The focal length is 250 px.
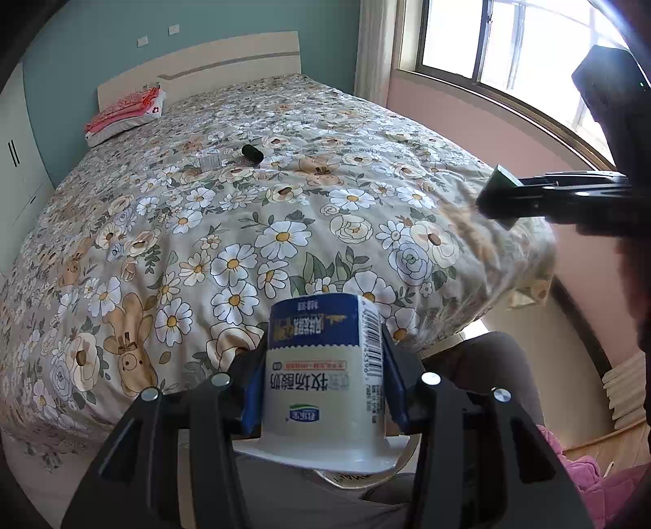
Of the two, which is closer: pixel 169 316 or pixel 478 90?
pixel 169 316

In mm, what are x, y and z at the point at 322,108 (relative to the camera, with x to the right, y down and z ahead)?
(-28, -696, 908)

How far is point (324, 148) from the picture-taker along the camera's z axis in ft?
1.987

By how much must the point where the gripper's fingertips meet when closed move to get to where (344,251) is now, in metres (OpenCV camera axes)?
(0.022, -0.062, 0.219)

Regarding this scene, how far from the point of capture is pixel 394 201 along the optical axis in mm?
434

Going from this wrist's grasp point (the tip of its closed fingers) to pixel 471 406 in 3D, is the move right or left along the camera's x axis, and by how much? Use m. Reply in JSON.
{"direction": "right", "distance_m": 0.048}

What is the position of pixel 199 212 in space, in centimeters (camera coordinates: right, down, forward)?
(-25.0, -11.4, 43.0)

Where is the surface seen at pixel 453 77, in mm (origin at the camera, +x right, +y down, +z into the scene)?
(886, -1378, 1204)

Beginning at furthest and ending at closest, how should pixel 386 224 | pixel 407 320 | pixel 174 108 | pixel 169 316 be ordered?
pixel 174 108 → pixel 386 224 → pixel 407 320 → pixel 169 316

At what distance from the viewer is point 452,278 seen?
0.358m

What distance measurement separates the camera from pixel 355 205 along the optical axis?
422 mm

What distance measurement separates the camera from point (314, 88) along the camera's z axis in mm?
1278

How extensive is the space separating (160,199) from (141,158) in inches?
19.16

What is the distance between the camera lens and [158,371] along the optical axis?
248mm

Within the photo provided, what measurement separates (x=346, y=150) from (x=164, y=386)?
627 mm

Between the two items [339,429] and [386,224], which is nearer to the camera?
[339,429]

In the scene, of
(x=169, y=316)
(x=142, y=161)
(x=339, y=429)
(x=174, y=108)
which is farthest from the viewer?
(x=174, y=108)

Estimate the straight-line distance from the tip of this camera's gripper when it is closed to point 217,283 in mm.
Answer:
239

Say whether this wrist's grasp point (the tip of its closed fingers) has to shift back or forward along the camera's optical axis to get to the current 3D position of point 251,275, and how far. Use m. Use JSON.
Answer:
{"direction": "forward", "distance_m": 0.197}

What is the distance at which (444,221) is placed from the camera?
412mm

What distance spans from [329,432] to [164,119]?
175.7 centimetres

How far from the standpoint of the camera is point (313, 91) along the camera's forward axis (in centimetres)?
121.3

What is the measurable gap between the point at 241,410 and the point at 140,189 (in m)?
0.693

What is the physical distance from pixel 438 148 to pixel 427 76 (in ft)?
4.185

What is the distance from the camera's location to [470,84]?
1.113m

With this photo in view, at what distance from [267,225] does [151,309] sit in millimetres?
225

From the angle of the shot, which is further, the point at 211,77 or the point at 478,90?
the point at 211,77
